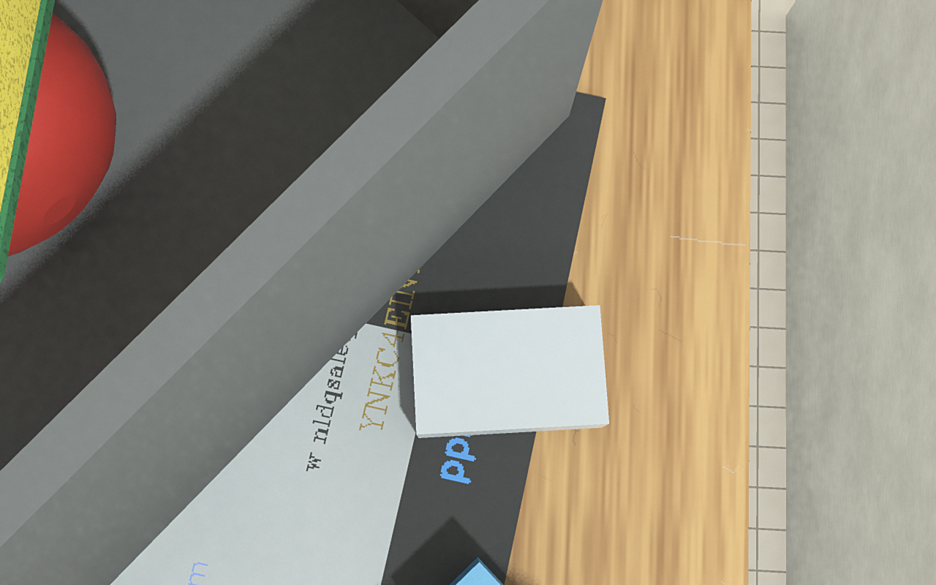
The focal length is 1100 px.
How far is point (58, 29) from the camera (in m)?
0.297
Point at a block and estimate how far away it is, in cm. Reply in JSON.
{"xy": [509, 371], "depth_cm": 31.8}
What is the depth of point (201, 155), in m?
0.346
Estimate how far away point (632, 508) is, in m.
0.332
